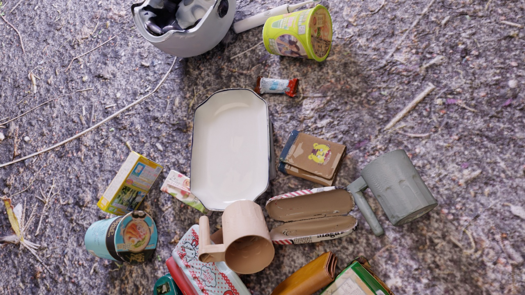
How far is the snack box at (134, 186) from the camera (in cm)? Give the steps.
Edges: (148, 158), (112, 213)
Physical size ≈ 14.6 cm
Size in the image = √((148 − 112)² + (213 − 158)²) = 66 px
Focal length ≈ 380 px
Distance from the camera = focal length × physical size / size in the image = 380 × 14.6 / 66 = 84.1 cm
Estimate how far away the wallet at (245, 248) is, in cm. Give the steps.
Edges: (211, 240), (271, 240)
Physical size ≈ 11.6 cm
Size in the image = 271 − 211 = 60 px
Distance from the camera = focal length × physical size / size in the image = 380 × 11.6 / 60 = 73.5 cm
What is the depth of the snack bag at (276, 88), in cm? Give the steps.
Edges: (256, 84), (297, 88)
Physical size ≈ 9.0 cm
Size in the image = √((297 − 256)² + (88 − 84)²) = 41 px
Distance from the camera = focal length × physical size / size in the image = 380 × 9.0 / 41 = 83.4 cm
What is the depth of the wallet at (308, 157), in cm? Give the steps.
Edges: (282, 149), (340, 167)
Physical size ≈ 11.7 cm
Size in the image = √((340 − 282)² + (167 − 149)²) = 61 px
Distance from the camera = focal length × physical size / size in the image = 380 × 11.7 / 61 = 72.9 cm
